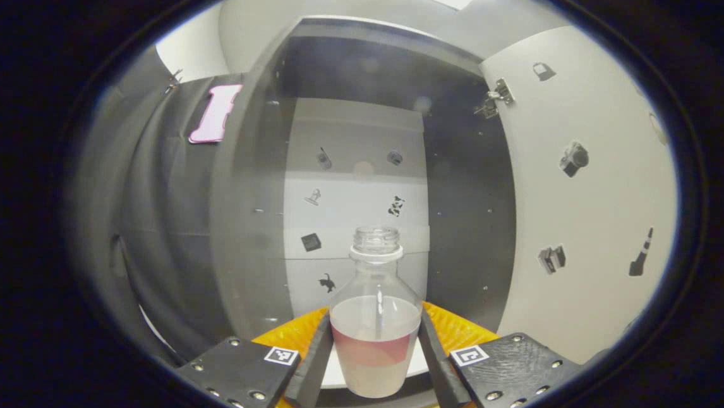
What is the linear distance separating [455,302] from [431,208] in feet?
0.937

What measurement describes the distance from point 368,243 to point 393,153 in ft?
1.530

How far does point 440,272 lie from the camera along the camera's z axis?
1.516 ft

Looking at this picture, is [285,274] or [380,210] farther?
[380,210]

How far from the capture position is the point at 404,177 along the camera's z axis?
53.1cm

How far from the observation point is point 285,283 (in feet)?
1.252

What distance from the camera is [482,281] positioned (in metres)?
0.318

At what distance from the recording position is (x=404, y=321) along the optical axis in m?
0.094

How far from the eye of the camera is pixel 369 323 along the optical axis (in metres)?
0.093

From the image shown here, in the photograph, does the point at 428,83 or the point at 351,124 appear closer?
the point at 428,83

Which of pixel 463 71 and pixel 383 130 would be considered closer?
pixel 463 71

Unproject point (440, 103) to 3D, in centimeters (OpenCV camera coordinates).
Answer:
(20.6, -30.7, 44.8)

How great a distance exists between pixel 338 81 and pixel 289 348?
1.679 feet

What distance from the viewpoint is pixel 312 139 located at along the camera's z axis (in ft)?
1.577

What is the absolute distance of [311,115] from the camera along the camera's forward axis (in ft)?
1.593

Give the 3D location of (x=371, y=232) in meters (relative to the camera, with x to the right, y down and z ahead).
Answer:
(0.005, 0.018, 0.114)

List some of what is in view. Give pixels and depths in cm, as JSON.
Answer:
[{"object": "open cabinet", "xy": [351, 164], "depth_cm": 49.9}]

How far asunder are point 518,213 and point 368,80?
1.406 feet
